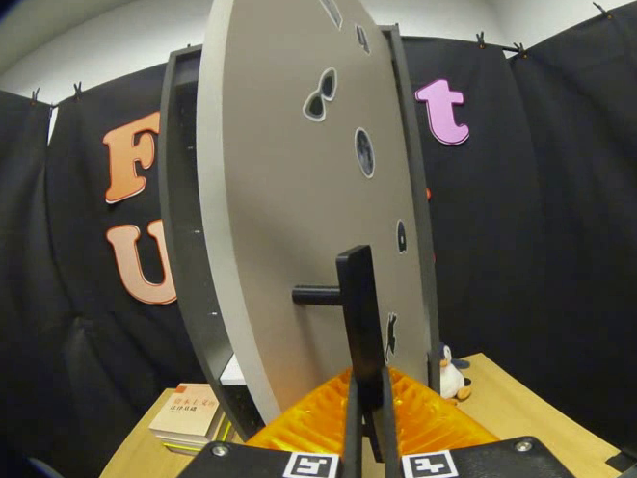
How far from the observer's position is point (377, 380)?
0.400 feet

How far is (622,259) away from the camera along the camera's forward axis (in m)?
0.612

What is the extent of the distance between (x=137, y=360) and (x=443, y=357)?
1.019 meters

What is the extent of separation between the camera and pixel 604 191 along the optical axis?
657mm

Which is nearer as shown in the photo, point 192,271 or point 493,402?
point 192,271

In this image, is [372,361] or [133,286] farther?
[133,286]

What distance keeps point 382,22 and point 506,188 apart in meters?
0.844

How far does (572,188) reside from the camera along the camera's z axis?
77.3 cm

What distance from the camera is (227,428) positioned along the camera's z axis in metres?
0.611

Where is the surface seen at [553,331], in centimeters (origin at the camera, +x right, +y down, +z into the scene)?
(83.2, 39.2, 86.2)

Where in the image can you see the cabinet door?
[283,199]

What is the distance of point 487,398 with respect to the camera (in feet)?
2.047

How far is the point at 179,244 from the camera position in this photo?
443 mm

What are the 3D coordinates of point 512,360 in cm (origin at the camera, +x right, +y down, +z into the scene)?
(68.7, 52.2, 91.4)

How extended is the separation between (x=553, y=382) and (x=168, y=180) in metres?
1.379

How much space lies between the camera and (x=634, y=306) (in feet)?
1.829

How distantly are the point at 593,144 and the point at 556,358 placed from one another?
88.7 cm

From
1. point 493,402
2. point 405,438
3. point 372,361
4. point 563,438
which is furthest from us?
point 493,402
